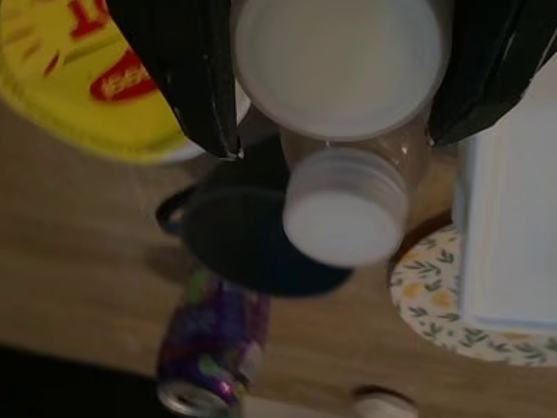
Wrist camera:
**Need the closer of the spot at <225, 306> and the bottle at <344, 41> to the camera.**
The bottle at <344, 41>.

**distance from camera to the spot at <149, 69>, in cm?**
8.3 cm.

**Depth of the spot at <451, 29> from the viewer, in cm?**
8.4 cm.

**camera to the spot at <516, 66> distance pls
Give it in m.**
0.078 m.

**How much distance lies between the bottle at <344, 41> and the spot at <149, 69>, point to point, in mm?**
28 mm.

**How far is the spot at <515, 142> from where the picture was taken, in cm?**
18.2 cm.

